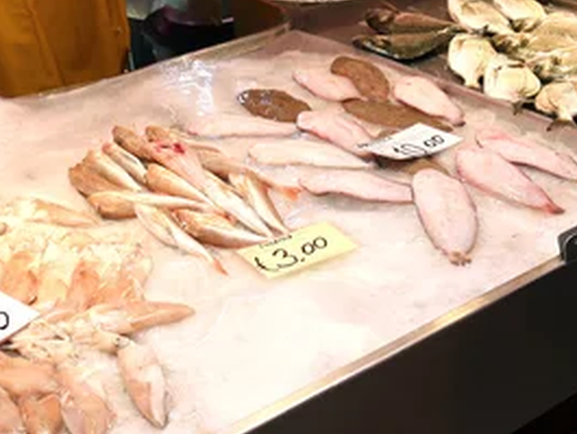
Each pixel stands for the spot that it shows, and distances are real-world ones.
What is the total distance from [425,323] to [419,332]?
0.08 ft

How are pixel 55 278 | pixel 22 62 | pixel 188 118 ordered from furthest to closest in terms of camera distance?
pixel 22 62 → pixel 188 118 → pixel 55 278

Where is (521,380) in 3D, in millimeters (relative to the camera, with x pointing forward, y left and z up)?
(1338, -305, -214)

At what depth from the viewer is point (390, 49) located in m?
2.00

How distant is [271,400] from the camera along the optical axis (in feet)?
3.72

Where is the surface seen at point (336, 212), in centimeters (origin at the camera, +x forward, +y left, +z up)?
(148, -7, 1)

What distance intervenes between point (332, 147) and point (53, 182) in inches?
16.8

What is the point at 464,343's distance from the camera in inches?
48.6

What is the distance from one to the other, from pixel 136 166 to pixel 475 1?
36.6 inches

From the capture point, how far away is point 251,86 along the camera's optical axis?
191 cm

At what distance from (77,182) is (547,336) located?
73 cm

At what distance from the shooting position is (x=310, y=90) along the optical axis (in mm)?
1854

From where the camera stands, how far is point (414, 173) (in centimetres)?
153

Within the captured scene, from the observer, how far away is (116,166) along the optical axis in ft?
5.21

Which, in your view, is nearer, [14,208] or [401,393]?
[401,393]

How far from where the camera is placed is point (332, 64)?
1954mm

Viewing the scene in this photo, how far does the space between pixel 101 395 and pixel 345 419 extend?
267 mm

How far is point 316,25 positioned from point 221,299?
3.61 feet

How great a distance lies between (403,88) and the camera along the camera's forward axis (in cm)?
178

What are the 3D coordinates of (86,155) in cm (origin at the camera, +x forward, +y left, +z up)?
(167, 32, 10)

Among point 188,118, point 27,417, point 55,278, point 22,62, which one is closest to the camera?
point 27,417

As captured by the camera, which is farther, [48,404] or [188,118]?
[188,118]
